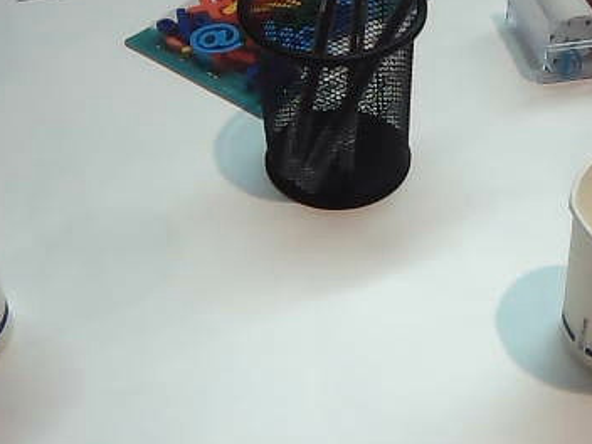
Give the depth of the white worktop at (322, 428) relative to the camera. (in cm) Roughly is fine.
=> 32 centimeters
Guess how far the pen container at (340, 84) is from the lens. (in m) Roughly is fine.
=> 0.36 meters
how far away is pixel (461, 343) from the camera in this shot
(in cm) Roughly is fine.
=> 35 centimeters
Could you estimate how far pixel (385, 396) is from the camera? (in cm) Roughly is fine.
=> 33 centimeters
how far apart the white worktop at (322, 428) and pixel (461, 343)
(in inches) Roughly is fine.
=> 3 inches
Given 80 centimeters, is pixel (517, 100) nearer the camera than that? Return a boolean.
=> true
